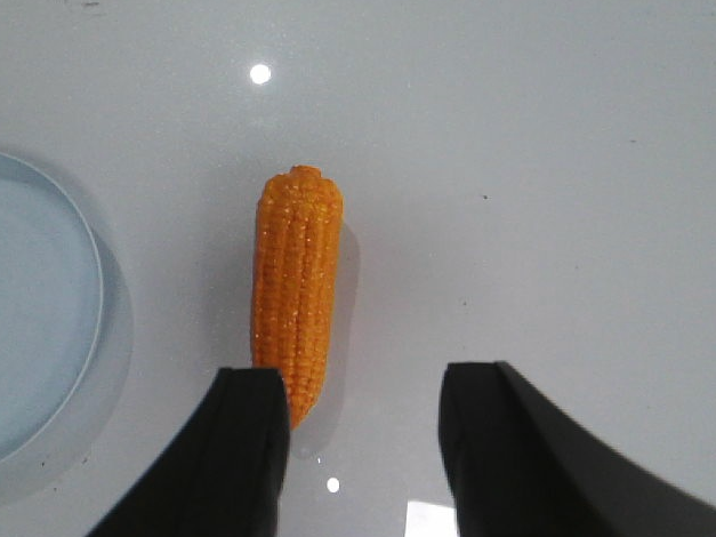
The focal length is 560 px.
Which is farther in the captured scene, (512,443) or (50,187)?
(50,187)

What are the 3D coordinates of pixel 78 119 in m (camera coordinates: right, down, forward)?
(-0.174, -0.093, 0.348)

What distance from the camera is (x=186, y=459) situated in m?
0.087

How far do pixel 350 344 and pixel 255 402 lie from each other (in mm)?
223

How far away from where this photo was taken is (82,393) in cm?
31.9

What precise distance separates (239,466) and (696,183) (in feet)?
1.115

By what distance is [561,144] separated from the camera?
34.0 cm

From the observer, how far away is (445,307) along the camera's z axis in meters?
0.325

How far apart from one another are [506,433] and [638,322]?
0.859ft

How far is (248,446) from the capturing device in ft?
0.293

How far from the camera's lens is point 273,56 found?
0.354 m

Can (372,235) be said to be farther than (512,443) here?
Yes

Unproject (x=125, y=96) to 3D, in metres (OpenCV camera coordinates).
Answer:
(-0.146, -0.108, 0.351)

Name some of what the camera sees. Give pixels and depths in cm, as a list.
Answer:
- corn (292, 288): 28.6 cm

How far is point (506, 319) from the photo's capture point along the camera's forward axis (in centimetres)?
32.3

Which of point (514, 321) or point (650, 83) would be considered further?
point (650, 83)

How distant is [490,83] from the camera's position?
348mm

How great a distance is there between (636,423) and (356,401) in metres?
0.152
